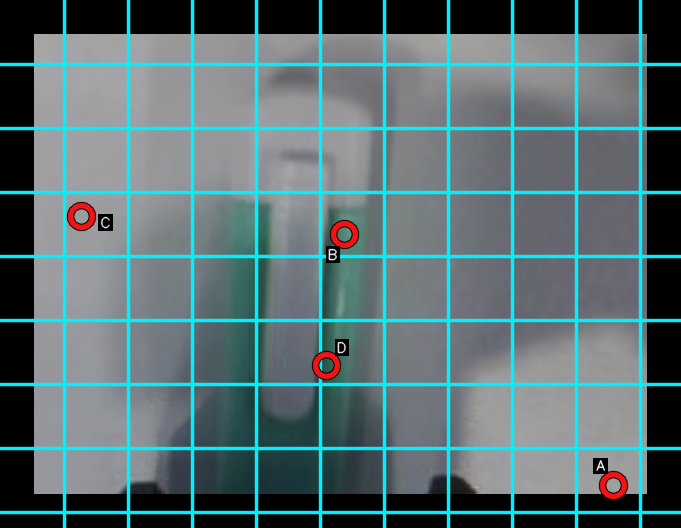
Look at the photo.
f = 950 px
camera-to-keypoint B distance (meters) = 0.11
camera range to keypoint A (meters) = 0.13
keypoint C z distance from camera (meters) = 0.11
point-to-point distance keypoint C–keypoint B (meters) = 0.03
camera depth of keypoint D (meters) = 0.11
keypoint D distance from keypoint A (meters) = 0.04
